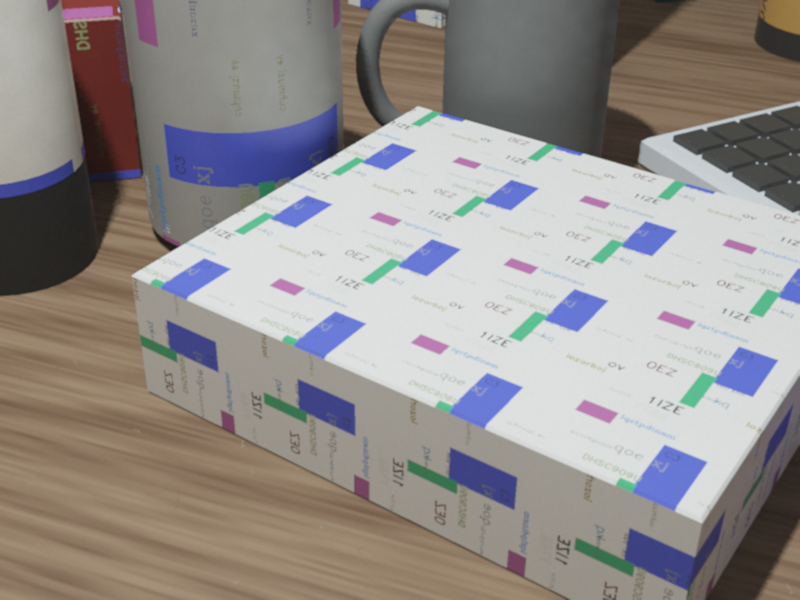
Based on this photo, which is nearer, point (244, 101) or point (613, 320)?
point (613, 320)

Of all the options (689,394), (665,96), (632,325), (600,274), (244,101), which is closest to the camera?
(689,394)

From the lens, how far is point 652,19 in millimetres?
672

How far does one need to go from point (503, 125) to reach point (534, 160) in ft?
0.15

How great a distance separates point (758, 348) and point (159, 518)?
174 mm

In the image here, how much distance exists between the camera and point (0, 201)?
39.4 cm

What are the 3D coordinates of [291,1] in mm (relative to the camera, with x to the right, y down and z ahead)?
(-37, -101, 382)

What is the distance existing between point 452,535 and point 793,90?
0.37 meters

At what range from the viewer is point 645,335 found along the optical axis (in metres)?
0.32

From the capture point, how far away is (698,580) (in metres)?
0.28

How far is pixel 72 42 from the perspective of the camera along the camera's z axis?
1.491 ft

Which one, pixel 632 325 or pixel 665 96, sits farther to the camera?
pixel 665 96

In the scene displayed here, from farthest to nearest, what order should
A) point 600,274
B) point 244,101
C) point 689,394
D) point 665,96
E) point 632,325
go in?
point 665,96 → point 244,101 → point 600,274 → point 632,325 → point 689,394

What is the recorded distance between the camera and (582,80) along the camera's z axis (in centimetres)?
44.3

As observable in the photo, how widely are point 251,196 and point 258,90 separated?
0.135ft

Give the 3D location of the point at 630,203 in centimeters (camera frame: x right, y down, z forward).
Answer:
(7.8, -3.3, 38.3)

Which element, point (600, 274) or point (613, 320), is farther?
point (600, 274)

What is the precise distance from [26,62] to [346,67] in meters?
0.25

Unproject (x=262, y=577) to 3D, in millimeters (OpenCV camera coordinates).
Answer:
(-37, 74, 301)

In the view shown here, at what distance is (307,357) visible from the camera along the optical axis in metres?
0.31

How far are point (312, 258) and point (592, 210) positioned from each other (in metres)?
0.10

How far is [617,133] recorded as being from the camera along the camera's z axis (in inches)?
21.16

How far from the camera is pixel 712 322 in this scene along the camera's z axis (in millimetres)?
324
